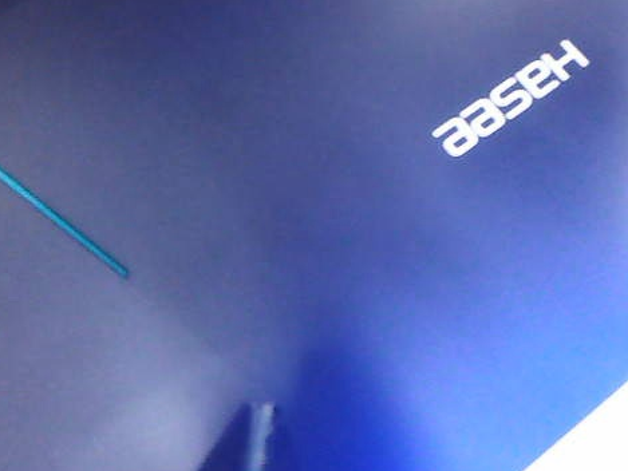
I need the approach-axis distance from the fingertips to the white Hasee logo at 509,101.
9.2 centimeters
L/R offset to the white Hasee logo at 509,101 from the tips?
6.1 centimeters to the right
